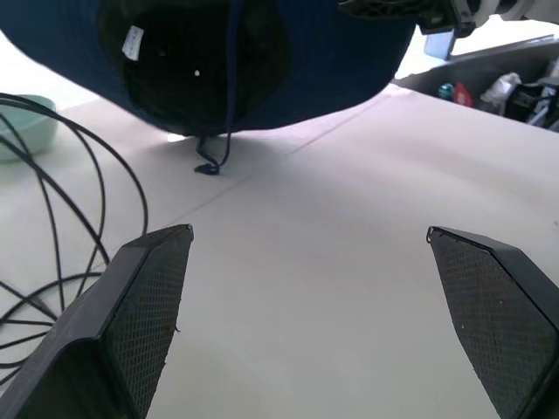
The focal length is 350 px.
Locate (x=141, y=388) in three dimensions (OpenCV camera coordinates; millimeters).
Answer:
(-27, 35, 68)

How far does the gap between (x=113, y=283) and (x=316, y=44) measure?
29.0 centimetres

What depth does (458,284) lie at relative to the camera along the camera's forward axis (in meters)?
0.088

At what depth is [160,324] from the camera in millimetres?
76

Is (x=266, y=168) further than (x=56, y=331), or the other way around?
(x=266, y=168)

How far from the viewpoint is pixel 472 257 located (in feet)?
0.265

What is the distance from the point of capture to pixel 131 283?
65 millimetres

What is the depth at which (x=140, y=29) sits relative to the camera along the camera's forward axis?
0.304m

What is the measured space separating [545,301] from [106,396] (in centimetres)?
8.1

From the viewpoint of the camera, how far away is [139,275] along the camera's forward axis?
0.068 m

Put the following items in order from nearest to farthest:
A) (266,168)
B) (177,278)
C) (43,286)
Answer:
1. (177,278)
2. (43,286)
3. (266,168)

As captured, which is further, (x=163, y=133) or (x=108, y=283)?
(x=163, y=133)

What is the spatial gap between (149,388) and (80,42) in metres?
0.342

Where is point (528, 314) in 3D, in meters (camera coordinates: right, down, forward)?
(0.046, 0.019, 0.063)

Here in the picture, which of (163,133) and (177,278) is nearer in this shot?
(177,278)

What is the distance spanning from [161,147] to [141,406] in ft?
1.482

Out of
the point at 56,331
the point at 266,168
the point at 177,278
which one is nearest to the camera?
the point at 56,331

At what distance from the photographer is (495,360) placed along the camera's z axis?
0.072 metres

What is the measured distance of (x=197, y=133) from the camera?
18.02 inches

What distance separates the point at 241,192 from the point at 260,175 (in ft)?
0.137

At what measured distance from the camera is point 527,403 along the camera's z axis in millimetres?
63

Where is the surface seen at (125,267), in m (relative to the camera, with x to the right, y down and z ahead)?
(-0.031, 0.011, 0.069)
